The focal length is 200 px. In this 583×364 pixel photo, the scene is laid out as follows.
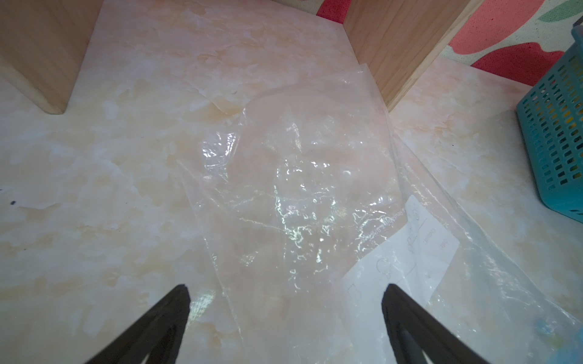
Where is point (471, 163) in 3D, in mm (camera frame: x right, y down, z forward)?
(256, -19, 284)

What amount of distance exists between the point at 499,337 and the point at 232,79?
1.273ft

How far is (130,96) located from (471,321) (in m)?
0.416

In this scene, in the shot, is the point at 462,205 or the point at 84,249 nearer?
the point at 84,249

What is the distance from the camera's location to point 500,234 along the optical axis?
9.59 inches

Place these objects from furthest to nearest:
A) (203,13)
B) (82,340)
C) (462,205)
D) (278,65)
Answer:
(203,13)
(278,65)
(462,205)
(82,340)

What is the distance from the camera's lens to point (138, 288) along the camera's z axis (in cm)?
16.0

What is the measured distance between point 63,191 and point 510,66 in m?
0.730

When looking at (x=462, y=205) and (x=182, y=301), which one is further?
(x=462, y=205)

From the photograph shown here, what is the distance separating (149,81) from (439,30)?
0.320 meters

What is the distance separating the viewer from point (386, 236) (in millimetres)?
216

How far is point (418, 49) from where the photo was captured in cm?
22.7

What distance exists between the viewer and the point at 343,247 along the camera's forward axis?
0.664ft

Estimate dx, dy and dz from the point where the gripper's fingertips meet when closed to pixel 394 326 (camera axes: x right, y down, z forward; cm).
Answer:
(4.6, 0.9, -0.8)

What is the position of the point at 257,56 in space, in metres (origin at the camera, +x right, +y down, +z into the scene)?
(-0.044, -0.166, 0.297)

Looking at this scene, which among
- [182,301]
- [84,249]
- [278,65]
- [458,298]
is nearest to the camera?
[182,301]

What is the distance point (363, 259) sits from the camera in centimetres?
20.1

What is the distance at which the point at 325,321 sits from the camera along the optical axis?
0.568ft

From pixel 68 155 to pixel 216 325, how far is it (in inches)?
7.91

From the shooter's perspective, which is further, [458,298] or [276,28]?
[276,28]

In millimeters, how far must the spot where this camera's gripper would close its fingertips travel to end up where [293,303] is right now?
94

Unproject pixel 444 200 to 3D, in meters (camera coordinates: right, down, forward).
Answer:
(0.192, 0.026, 0.249)

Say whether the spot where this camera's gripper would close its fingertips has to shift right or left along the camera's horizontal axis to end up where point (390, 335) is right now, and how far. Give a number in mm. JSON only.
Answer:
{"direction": "right", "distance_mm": 46}

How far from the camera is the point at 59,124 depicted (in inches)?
8.01

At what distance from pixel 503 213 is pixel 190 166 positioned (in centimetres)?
37.9

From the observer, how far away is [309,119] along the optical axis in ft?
0.866

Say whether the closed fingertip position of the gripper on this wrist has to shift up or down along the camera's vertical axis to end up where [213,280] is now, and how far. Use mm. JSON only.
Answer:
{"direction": "down", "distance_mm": 30}
